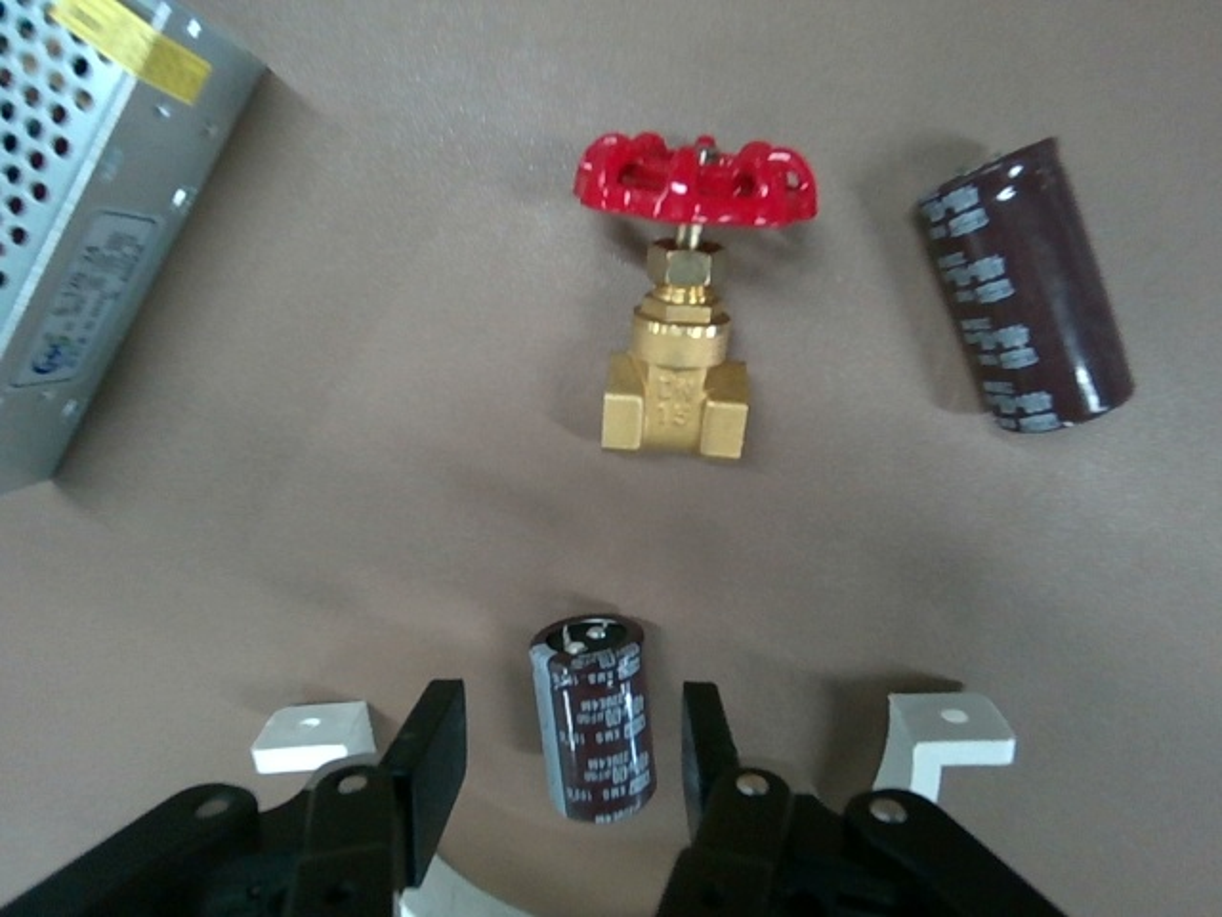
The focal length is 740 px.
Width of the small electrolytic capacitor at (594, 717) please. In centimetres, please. 2.7 centimetres.
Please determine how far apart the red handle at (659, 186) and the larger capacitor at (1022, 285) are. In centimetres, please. 8.5 centimetres.
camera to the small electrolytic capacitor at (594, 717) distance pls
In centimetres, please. 18.5 centimetres.
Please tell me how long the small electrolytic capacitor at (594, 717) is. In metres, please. 0.053 metres.
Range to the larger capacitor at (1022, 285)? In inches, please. 6.5 inches.
